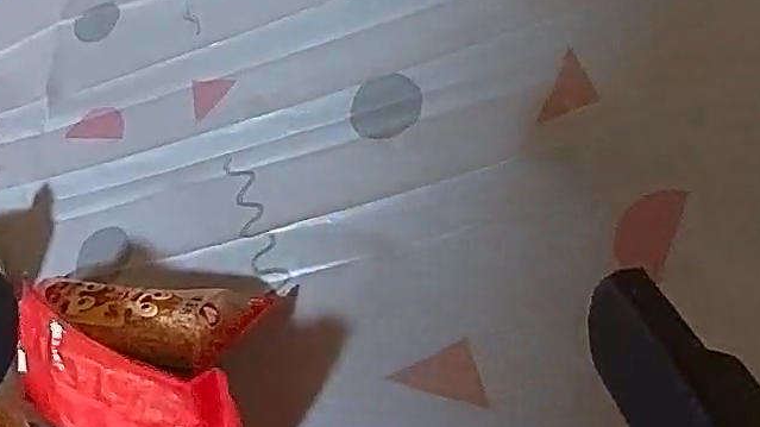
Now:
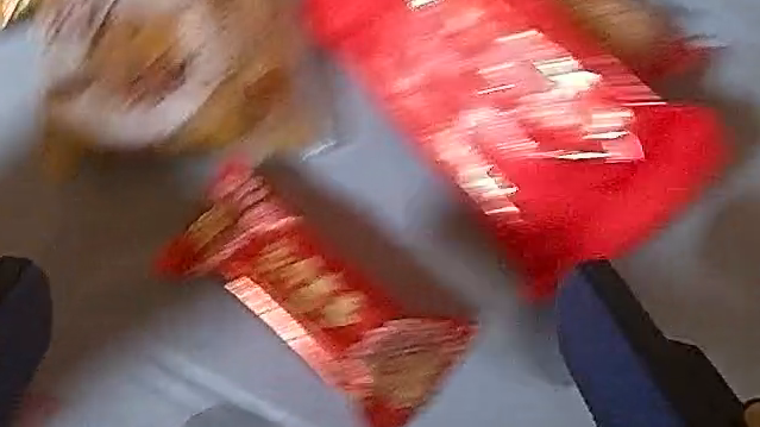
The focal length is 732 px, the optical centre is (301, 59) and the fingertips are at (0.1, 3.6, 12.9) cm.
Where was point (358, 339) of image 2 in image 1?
out of view
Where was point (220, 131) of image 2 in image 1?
out of view
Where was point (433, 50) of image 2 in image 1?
[80, 399]
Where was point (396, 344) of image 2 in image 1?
out of view
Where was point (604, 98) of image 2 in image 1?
[163, 390]
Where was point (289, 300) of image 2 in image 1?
out of view
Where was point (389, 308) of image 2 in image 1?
out of view
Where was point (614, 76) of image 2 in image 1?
[157, 377]
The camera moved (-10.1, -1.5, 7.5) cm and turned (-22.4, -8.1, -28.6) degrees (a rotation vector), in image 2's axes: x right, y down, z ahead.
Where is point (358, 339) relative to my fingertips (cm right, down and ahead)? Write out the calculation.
Match in image 1: out of view, so can't triangulate
Estimated depth ≈ 16.2 cm
Right of the camera ≈ 1.3 cm
Down from the camera ≈ 6.6 cm
From the fingertips = (right, down, depth) - fingertips = (1.3, 6.6, 16.2) - (0.1, 3.6, 12.9) = (1.2, 3.0, 3.3) cm
If I closed now, would that point be between the fingertips? no
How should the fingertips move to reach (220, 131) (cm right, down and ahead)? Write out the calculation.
Match in image 1: out of view, so can't triangulate
Estimated depth ≈ 19.3 cm
Right of the camera = (x - centre x) × depth / focal length = (220 - 301) × 19.3 / 732 = -2.1 cm
Down from the camera = (y - centre y) × depth / focal length = (131 - 59) × 19.3 / 732 = 1.9 cm
From the fingertips = (right, down, depth) - fingertips = (-2.1, 1.9, 19.3) - (0.1, 3.6, 12.9) = (-2.2, -1.7, 6.4) cm
If I closed now, would that point be between the fingertips? no
